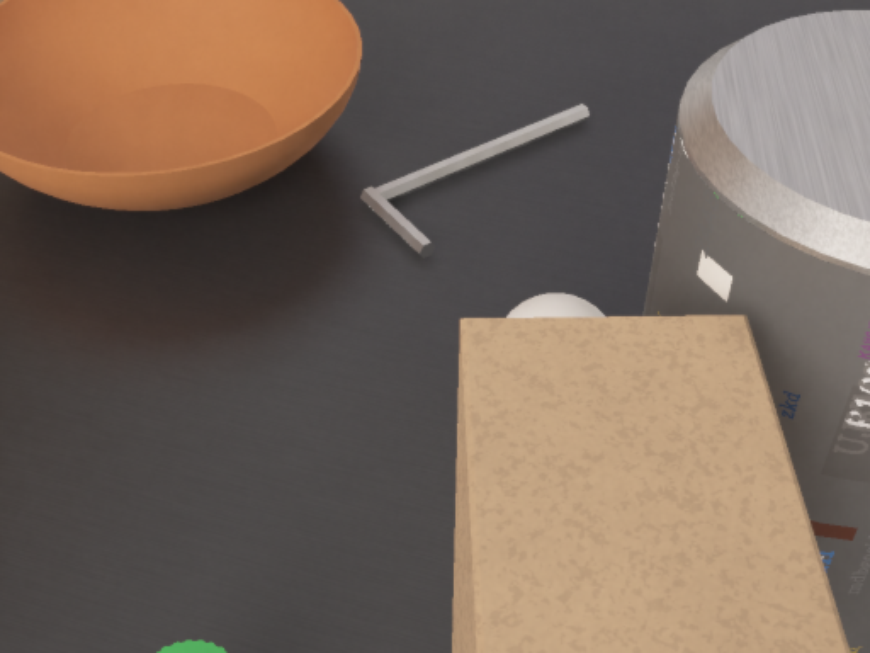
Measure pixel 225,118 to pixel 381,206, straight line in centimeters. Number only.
7.1
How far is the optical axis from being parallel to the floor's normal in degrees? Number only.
46
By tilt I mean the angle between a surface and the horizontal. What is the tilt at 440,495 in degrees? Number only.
0
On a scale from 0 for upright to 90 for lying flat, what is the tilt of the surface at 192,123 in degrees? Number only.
90
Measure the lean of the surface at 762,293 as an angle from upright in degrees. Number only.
0
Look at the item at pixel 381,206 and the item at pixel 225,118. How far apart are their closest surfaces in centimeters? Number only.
1.9
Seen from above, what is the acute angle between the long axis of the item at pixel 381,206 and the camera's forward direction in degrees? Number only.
55
